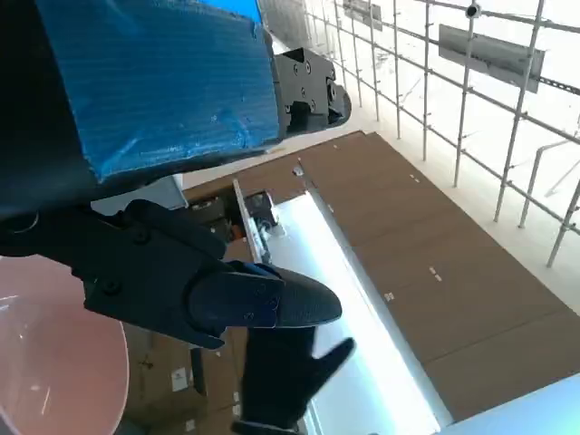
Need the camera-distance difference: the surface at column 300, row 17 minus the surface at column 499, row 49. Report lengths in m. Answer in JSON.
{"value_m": 2.40}
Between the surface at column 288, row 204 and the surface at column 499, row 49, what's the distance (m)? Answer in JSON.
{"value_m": 2.02}
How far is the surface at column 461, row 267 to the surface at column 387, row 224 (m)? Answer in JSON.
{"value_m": 0.63}
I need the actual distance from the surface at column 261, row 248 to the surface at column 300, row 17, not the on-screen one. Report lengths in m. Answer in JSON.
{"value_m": 3.60}
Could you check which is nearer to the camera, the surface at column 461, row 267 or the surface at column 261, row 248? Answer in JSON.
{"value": "surface at column 461, row 267"}
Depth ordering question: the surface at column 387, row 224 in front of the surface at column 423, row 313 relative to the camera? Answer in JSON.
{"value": false}
